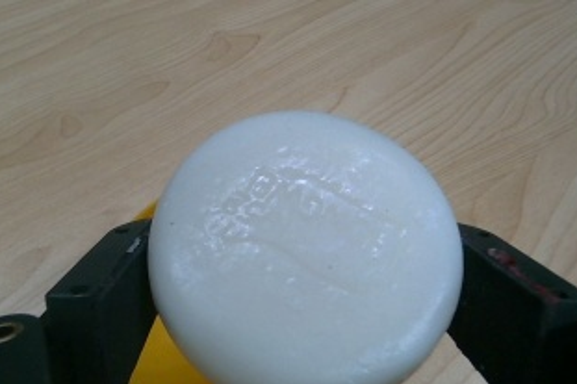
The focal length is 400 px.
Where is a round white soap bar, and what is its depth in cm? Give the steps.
Position in the image: (307, 262)
Edge pixels: (196, 152), (413, 369)
Apparent span = √((413 − 196)² + (369 − 152)²) = 307 px
True span ≈ 5.8 cm
Distance = focal length × true span / apparent span = 400 × 5.8 / 307 = 7.6 cm
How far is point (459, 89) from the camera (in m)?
0.24
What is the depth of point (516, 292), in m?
0.07
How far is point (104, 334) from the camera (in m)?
0.07
